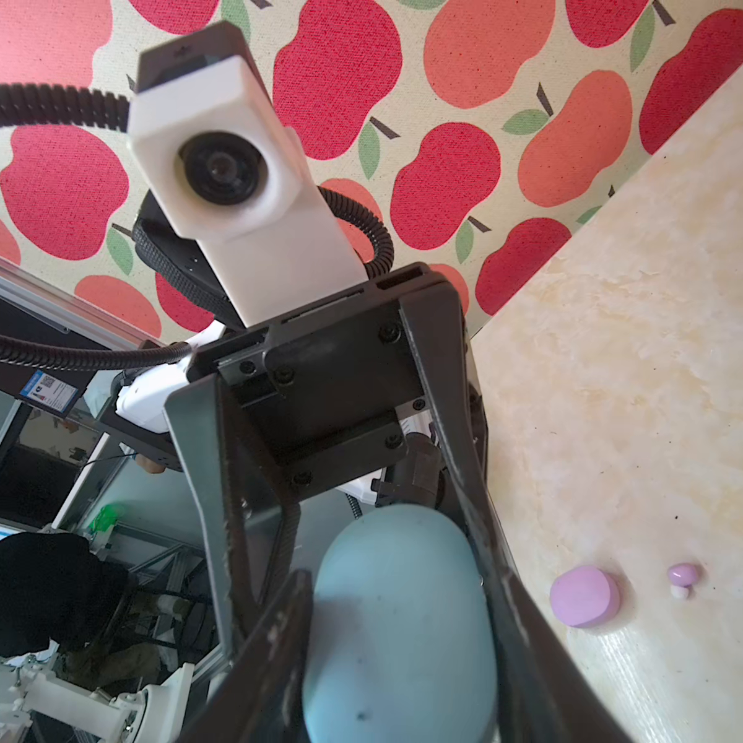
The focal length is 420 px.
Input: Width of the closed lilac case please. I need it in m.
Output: Roughly 0.062 meters
